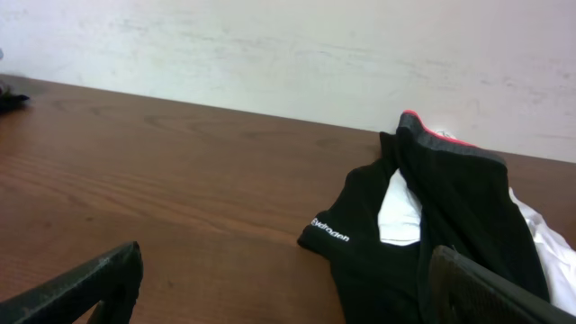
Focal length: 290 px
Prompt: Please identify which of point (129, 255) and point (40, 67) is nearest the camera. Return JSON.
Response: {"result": "point (129, 255)"}

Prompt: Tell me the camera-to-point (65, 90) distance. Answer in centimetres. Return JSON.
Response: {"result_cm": 63.4}

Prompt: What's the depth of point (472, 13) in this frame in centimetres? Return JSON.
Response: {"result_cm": 48.4}

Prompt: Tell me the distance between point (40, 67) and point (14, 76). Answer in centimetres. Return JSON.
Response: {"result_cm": 6.9}

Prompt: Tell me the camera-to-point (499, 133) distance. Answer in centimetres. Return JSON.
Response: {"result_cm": 57.4}

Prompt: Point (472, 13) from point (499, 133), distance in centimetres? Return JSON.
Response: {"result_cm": 24.1}

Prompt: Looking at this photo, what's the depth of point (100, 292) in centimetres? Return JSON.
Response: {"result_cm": 7.5}

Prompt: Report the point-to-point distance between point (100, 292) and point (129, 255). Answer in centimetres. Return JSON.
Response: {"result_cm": 1.4}

